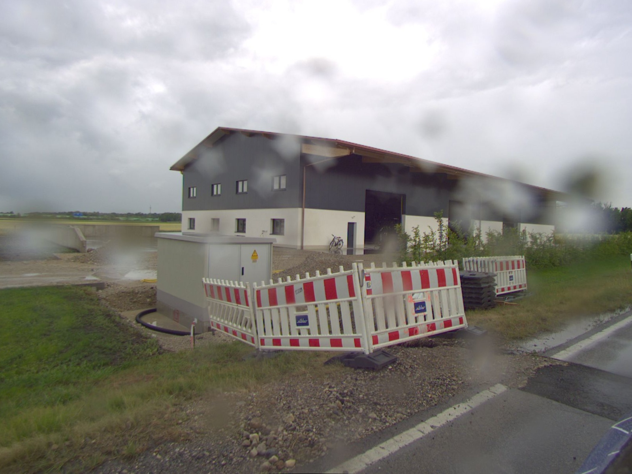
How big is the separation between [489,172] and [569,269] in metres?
22.2

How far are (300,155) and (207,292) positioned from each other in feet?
75.2

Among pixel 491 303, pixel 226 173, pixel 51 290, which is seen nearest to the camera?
pixel 491 303

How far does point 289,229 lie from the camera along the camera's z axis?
30.3m

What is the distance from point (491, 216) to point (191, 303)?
158 feet

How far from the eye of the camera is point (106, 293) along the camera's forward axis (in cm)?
1157

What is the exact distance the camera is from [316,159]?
99.7 ft

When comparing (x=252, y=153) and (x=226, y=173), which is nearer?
(x=252, y=153)

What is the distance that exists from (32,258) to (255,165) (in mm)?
19431

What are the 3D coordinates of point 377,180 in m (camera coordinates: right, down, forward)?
(5.44, -4.88, 35.23)

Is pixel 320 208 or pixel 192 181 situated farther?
pixel 192 181

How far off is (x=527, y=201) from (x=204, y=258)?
194 feet

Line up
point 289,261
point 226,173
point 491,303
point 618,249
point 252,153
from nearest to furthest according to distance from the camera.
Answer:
1. point 491,303
2. point 289,261
3. point 618,249
4. point 252,153
5. point 226,173

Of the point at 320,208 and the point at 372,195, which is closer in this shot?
the point at 320,208

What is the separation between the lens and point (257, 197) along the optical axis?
111 ft

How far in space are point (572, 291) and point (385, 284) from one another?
30.8 ft

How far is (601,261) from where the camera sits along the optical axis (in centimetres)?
2258

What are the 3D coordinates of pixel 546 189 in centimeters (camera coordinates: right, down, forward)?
(3199, -638, 5512)

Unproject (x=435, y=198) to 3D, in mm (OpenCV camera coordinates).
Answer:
(12617, -3988, 41650)

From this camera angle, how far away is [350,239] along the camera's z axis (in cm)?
3371

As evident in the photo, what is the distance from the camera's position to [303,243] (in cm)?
2972

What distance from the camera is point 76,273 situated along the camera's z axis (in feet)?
48.3

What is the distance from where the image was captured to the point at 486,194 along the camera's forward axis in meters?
49.2
